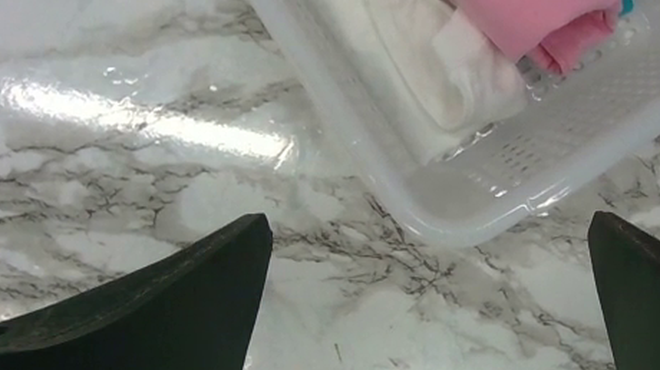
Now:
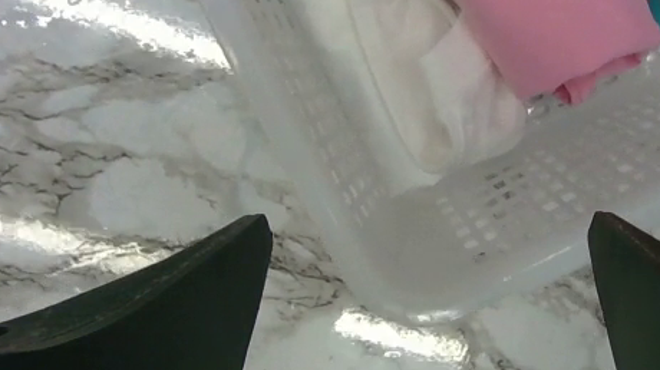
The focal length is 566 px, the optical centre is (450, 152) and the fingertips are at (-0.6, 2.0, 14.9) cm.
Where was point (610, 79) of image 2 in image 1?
[595, 55]
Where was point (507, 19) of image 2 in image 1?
out of view
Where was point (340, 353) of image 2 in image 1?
[399, 322]
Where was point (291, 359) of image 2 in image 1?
[357, 331]
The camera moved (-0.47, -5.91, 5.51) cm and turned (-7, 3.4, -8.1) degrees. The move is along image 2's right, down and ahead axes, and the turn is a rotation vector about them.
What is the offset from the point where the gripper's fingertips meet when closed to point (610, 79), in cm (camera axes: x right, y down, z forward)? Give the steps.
Match in image 1: (595, 55)
Lens distortion: small
Corrected for the turn = (595, 55) rotated by (7, -3.4, 8.1) degrees = (580, 4)
Parallax in y = 4 − 79 = -75 px
Pixels from centre = 4 − 152 = -148 px
Depth = (focal length × move down − pixels from centre × move ahead) ÷ parallax = (566 × (-5.91) − (-148) × 5.51) ÷ (-75) = (-3345.06 − (-815.48)) ÷ (-75) = -2529.58 ÷ (-75) = 33.7 cm
Right of the camera = (x − centre x) × depth ÷ focal length = (610 − 450) × 33.7 ÷ 566 = 9.5 cm
Down from the camera = (y − centre y) × depth ÷ focal length = (79 − 152) × 33.7 ÷ 566 = -4.3 cm
From the fingertips = (right, down, depth) − fingertips = (9.5, -4.3, 33.7) − (-0.6, 2.0, 14.9) = (10.1, -6.3, 18.8) cm
Between the fingers? no
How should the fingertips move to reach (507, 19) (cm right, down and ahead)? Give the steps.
Match in image 1: out of view, so can't triangulate
Depth by eye ≈ 23.0 cm
Right of the camera = (x − centre x) × depth ÷ focal length = (507 − 450) × 23.0 ÷ 566 = 2.3 cm
Down from the camera = (y − centre y) × depth ÷ focal length = (19 − 152) × 23.0 ÷ 566 = -5.4 cm
From the fingertips = (right, down, depth) − fingertips = (2.3, -5.4, 23.0) − (-0.6, 2.0, 14.9) = (2.9, -7.4, 8.1) cm
Between the fingers? no
